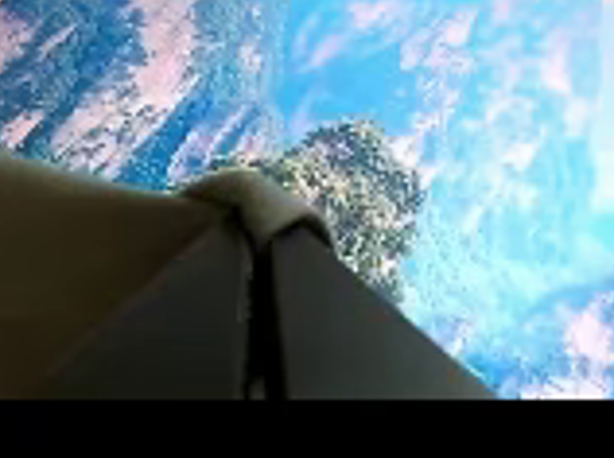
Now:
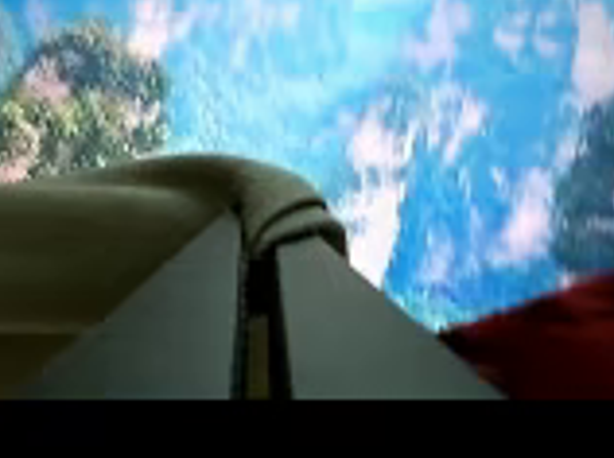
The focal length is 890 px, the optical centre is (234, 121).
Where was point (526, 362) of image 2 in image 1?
out of view
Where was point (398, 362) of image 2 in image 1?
on the gripper
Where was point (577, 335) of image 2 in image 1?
out of view
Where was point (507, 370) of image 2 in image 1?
out of view
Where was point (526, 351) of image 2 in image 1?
out of view
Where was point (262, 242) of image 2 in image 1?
on the gripper
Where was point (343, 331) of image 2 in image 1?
on the gripper
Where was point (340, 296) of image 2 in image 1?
on the gripper
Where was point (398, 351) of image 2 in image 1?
on the gripper
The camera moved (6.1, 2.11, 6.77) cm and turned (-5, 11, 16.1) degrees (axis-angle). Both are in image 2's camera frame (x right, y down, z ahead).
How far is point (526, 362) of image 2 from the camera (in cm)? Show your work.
In image 1: out of view, so can't triangulate
Depth by eye ~ 50.1 cm
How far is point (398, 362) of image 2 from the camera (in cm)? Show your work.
In image 1: it moves with the camera, so can't triangulate
Depth by eye ~ 10.4 cm
